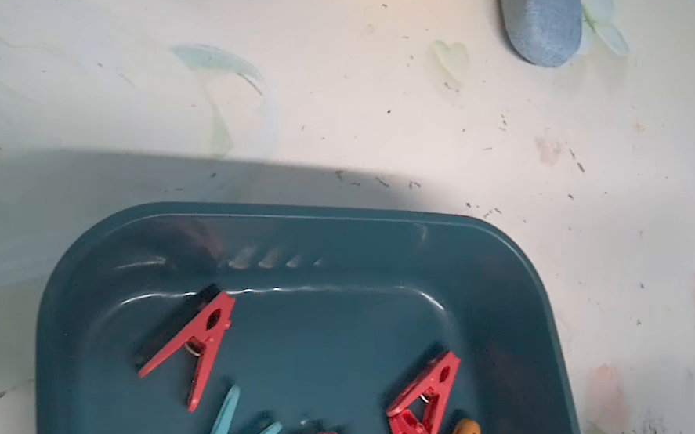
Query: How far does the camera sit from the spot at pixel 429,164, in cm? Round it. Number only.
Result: 37
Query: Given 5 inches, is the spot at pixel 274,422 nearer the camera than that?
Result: nope
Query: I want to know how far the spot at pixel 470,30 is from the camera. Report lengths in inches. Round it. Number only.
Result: 17
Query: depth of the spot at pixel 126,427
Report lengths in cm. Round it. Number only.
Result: 22
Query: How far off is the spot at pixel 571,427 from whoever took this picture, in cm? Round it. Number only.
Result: 26
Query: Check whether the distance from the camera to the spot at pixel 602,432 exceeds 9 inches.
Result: yep
